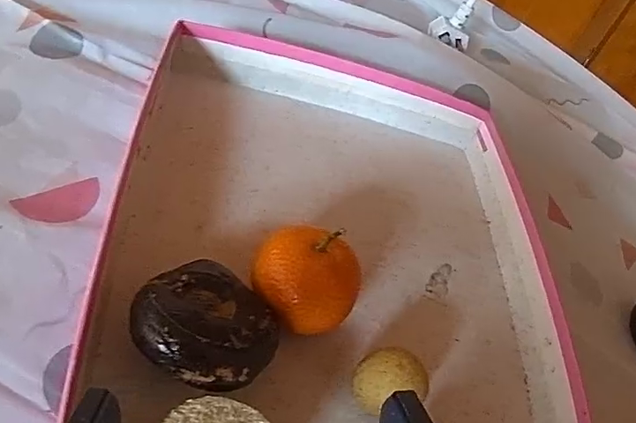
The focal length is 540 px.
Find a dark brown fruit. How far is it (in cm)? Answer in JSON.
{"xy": [200, 324], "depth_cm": 15.7}
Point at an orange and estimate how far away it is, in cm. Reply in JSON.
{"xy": [303, 268], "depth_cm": 17.7}
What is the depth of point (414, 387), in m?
0.17
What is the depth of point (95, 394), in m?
0.11
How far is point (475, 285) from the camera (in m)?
0.24
